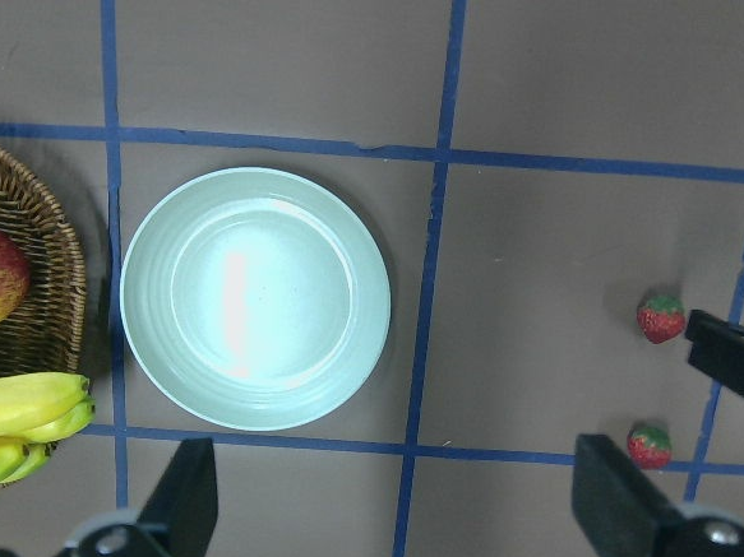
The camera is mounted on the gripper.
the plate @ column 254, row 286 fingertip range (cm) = 30.7
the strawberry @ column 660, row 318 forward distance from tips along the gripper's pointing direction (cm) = 28.0
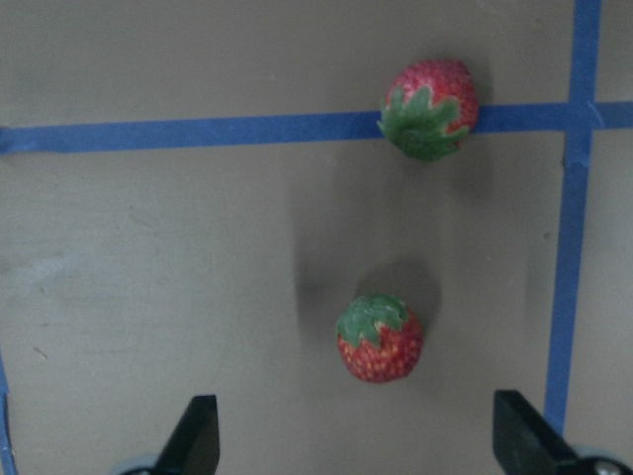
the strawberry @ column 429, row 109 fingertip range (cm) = 10.2
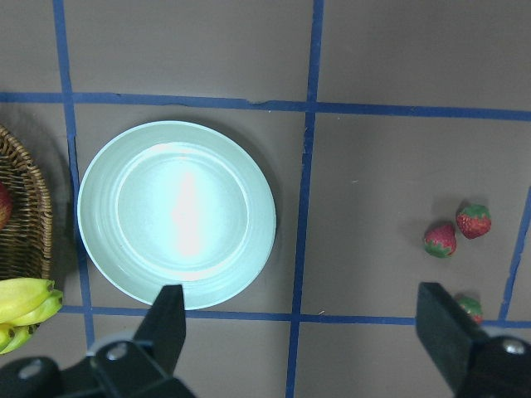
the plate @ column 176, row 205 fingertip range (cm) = 26.7
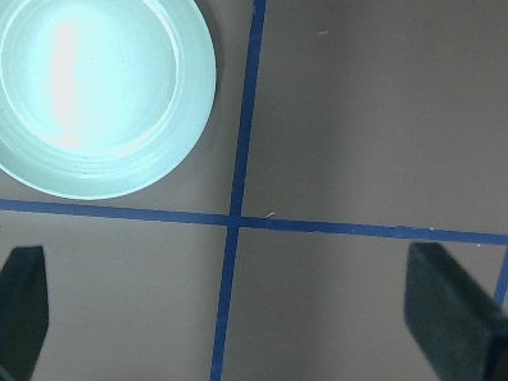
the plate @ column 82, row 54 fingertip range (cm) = 32.1
